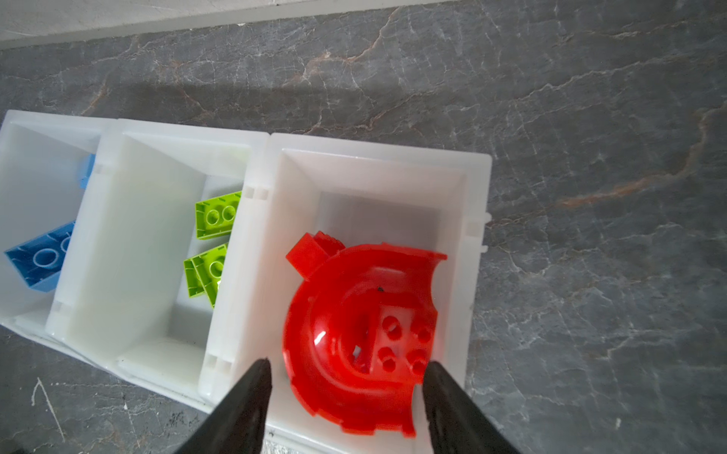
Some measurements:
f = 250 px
How far are the surface at (x=608, y=193) and the surface at (x=203, y=133) from each other? Roughly is fine. Reply in plain English. Answer: Straight-line distance, the surface at (x=608, y=193) to the surface at (x=203, y=133): 11 inches.
What's farther from the viewpoint: the surface at (x=280, y=174) or the surface at (x=608, y=193)? Use a full sentence. Answer: In terms of distance to the camera, between the surface at (x=280, y=174) and the surface at (x=608, y=193) the larger belongs to the surface at (x=608, y=193).
What is the distance between the surface at (x=183, y=289) and the surface at (x=528, y=409), measured point to point? Roughly is fine. Use a full sentence. Answer: The surface at (x=183, y=289) and the surface at (x=528, y=409) are 11 inches apart.
depth of the surface at (x=469, y=147)
Roughly is fine. Use a full sentence. Answer: From the viewpoint of this photo, the surface at (x=469, y=147) is 8 inches away.
Is the gap between the camera and the surface at (x=183, y=289) smaller than 16 inches? Answer: yes
How much distance separates the camera from the surface at (x=629, y=338)? Roughly is fine. Use a full sentence. Answer: From the viewpoint of this photo, the surface at (x=629, y=338) is 6 inches away.
